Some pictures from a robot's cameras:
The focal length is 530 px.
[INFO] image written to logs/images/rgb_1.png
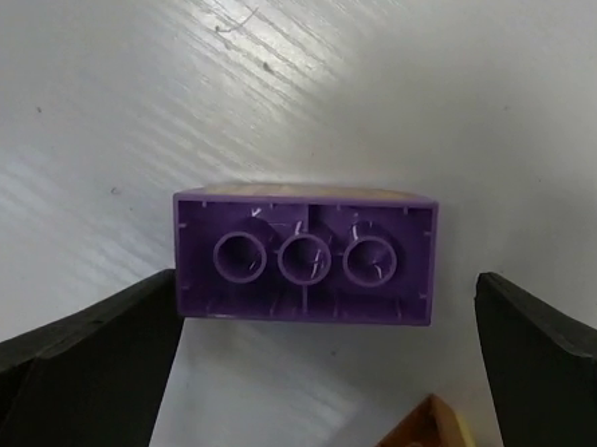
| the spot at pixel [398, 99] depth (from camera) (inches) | 5.5 |
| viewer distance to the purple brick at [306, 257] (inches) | 5.1 |
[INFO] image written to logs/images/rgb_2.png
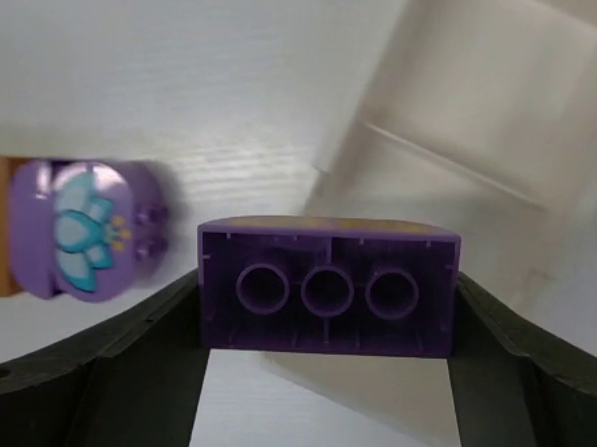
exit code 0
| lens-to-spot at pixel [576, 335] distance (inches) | 9.5 |
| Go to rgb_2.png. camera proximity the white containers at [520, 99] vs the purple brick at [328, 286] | purple brick |
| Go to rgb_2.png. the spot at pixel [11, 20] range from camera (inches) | 10.5 |
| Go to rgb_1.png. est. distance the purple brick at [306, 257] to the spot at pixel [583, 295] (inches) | 3.3 |
